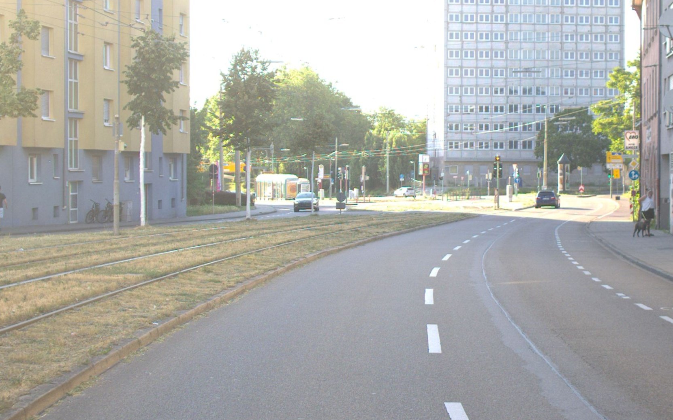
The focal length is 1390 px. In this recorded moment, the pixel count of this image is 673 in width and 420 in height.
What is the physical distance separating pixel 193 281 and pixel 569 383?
9589mm

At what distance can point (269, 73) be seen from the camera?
215ft

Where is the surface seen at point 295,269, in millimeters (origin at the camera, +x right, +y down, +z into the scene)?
(-754, 1077, 25327)

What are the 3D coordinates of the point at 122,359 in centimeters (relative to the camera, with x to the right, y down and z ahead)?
(-180, 125, 1166)

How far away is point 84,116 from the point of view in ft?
217

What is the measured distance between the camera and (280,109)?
63820mm

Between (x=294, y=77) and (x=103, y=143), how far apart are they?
387 inches

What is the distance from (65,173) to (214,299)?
46.9 meters

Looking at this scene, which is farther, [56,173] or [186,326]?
[56,173]

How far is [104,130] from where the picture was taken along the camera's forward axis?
66879 millimetres

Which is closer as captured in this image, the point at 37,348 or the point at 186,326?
the point at 37,348

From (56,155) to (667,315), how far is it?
47637mm

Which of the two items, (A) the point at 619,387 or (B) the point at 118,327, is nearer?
(A) the point at 619,387

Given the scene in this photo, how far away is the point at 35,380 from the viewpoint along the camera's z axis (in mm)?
9874

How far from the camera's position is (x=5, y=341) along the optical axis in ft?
39.1

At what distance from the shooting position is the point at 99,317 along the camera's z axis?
14.3m

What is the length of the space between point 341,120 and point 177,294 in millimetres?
62207

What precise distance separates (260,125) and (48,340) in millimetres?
51583

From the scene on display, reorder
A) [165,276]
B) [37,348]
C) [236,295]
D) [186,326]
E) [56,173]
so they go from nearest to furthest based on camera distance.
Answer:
[37,348] < [186,326] < [236,295] < [165,276] < [56,173]

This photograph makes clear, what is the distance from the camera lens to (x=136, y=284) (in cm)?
1872

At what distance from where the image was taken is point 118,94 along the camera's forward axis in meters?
68.0

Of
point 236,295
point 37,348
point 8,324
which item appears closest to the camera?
point 37,348

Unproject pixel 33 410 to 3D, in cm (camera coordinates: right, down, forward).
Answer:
(-191, 126, 879)
